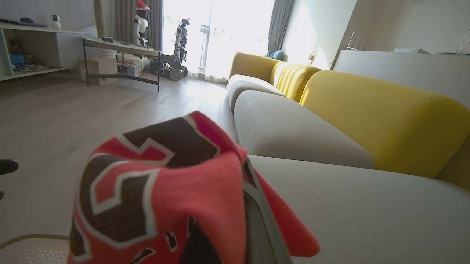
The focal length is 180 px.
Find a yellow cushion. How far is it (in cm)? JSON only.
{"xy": [405, 122], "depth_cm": 75.0}
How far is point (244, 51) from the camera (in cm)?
386.5
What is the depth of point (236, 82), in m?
2.151
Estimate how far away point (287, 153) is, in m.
0.732
